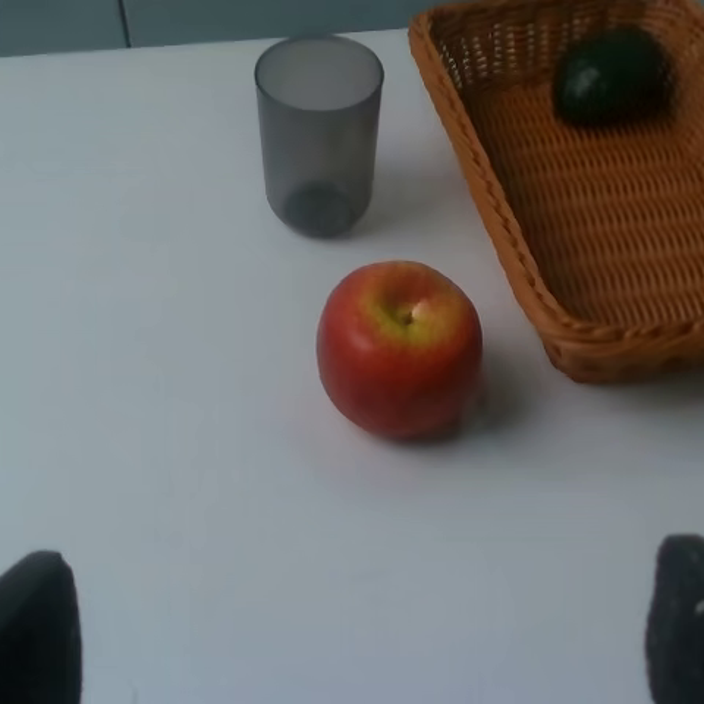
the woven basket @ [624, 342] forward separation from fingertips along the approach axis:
259 millimeters.
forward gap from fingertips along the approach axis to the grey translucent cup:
358 millimeters.
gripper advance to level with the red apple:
251 millimeters.
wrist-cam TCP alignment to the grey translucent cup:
Left: 11 millimeters, up: 1 millimeter.
